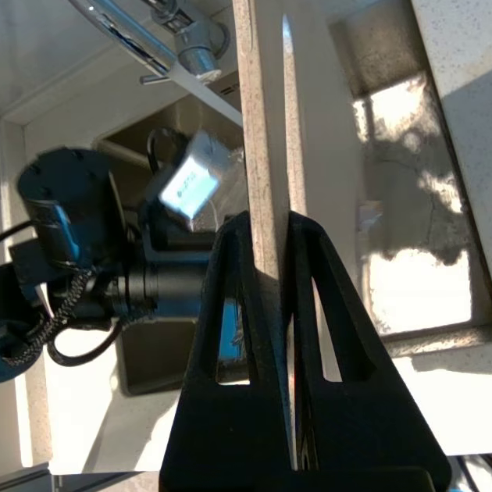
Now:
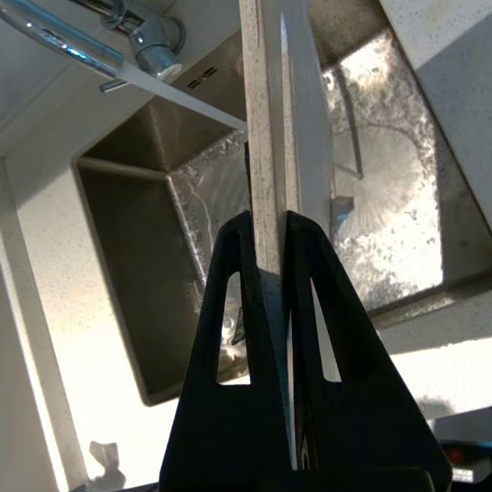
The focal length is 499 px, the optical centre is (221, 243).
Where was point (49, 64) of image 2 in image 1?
[89, 44]
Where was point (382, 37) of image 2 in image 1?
[416, 80]
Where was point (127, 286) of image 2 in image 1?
hidden
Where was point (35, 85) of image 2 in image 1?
[71, 62]
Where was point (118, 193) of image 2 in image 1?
[132, 182]
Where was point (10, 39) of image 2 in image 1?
[57, 14]
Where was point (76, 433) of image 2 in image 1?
[48, 409]
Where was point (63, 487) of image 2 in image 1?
[27, 461]
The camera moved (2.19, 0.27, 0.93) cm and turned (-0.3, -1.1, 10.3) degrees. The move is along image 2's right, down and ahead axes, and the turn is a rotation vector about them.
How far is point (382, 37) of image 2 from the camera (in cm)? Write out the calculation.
In image 1: (416, 80)
Lens distortion: small
Without the rotation = (416, 80) rotated by (0.3, 1.1, -10.3) degrees = (395, 43)
Disparity in x = 395 - 382 = 13 px
Pixels from centre = 395 - 221 = 174 px
Depth = (focal length × move right - pixels from centre × move ahead) / disparity = (499 × 2.19 - 174 × 0.93) / 13 = (1092.81 - 161.82) / 13 = 930.99 / 13 = 71.6 cm
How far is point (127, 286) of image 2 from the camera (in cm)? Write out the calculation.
In image 1: hidden, so can't triangulate
Depth by eye ≈ 78.7 cm
